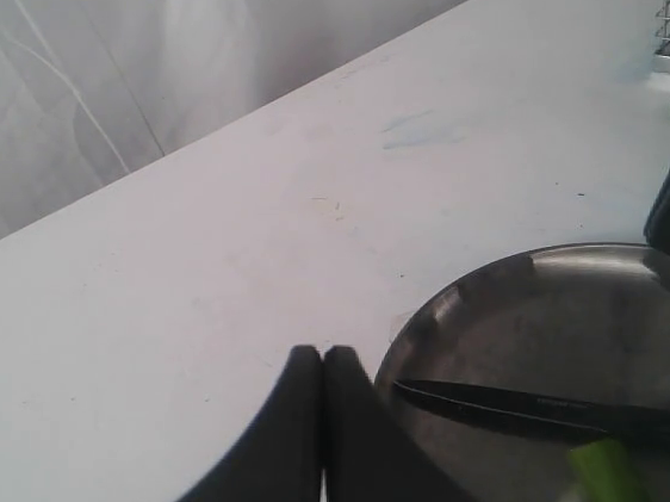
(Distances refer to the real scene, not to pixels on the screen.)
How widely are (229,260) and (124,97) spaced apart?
287 millimetres

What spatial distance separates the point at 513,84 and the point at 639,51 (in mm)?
114

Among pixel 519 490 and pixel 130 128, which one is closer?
pixel 519 490

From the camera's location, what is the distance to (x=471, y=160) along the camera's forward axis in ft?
1.677

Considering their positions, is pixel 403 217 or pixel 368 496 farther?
pixel 403 217

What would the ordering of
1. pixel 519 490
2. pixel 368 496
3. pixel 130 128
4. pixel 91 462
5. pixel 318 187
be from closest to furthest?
pixel 368 496, pixel 519 490, pixel 91 462, pixel 318 187, pixel 130 128

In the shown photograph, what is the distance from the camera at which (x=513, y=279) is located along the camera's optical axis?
39.4 cm

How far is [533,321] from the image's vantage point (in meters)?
0.371

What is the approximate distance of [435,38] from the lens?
0.718 metres

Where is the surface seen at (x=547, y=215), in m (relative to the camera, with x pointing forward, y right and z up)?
(0.434, 0.155, 0.026)

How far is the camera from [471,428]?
34.6cm

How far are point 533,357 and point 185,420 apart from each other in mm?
234

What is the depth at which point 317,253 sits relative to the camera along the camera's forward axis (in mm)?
499

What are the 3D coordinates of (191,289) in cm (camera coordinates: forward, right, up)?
(51.8, -12.8, -3.4)

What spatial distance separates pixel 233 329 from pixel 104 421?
0.368 feet

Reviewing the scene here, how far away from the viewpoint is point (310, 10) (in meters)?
0.727

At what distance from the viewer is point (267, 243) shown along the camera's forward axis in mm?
533

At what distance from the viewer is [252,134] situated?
0.706 metres

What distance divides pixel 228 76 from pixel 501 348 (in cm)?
51.4

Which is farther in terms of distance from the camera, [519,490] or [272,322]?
[272,322]

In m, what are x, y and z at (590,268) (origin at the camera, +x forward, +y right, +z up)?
(0.385, 0.164, -0.011)

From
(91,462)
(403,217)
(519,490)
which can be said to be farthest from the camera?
(403,217)

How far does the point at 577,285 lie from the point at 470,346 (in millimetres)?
78
